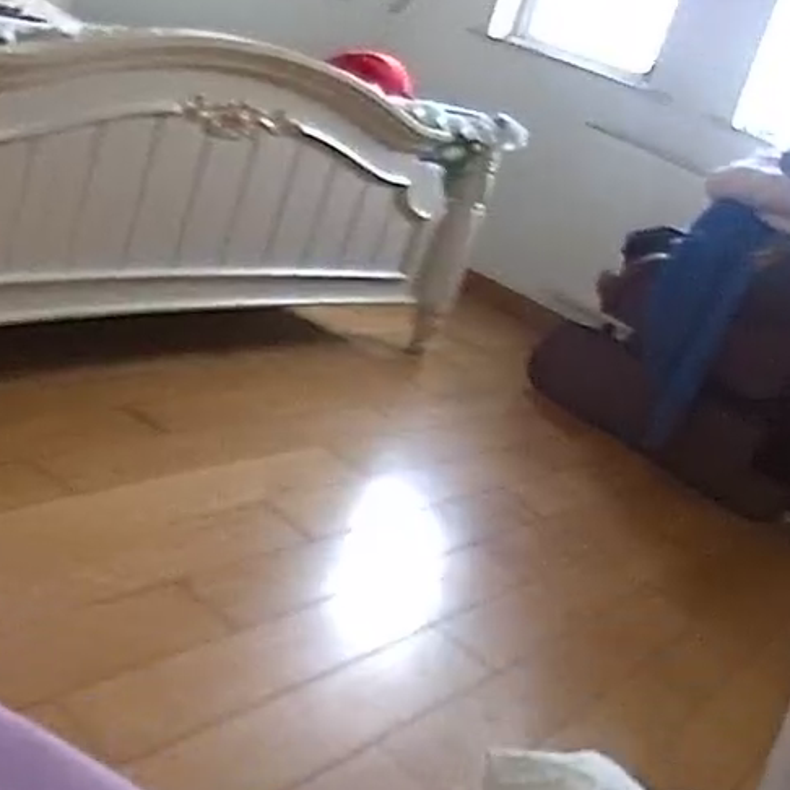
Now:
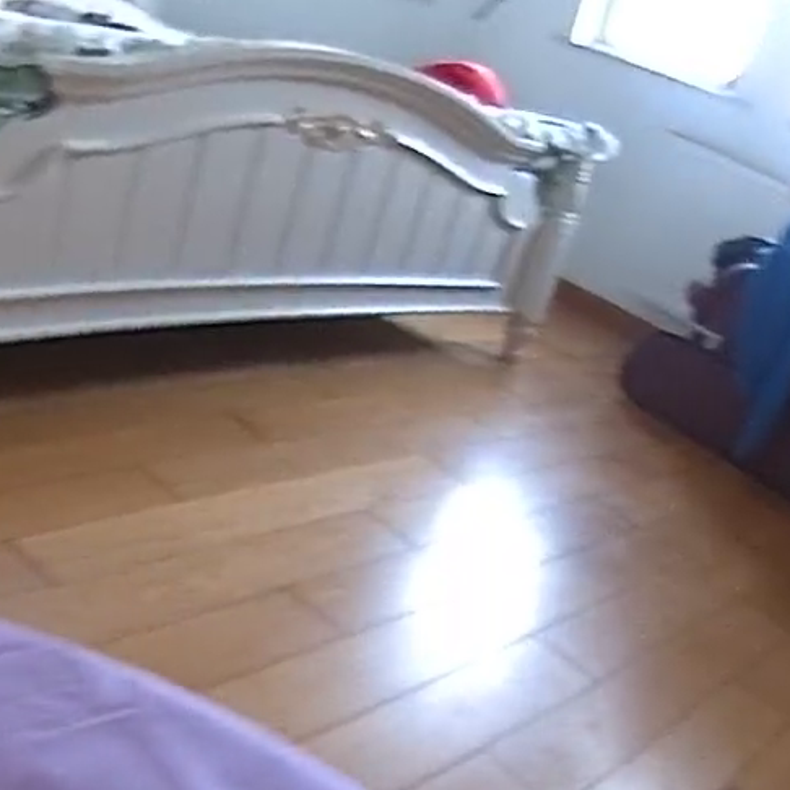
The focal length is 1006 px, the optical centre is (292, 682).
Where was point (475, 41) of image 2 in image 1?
[389, 33]
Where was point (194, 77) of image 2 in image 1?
[89, 65]
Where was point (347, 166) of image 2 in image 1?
[247, 156]
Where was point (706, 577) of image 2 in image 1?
[613, 567]
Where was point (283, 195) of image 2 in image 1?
[182, 185]
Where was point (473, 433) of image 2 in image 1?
[377, 425]
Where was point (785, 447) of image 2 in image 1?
[695, 437]
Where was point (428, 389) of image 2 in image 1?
[332, 381]
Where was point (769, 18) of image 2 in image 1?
[688, 10]
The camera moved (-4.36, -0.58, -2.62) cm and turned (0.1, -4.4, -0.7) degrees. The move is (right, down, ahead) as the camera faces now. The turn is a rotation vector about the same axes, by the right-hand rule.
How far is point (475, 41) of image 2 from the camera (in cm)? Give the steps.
In image 1: (389, 33)
Lens distortion: too large to triangulate
Depth by eye ≈ 323.2 cm
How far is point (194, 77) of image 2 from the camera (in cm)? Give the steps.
In image 1: (89, 65)
Lens distortion: too large to triangulate
Depth by eye ≈ 143.1 cm
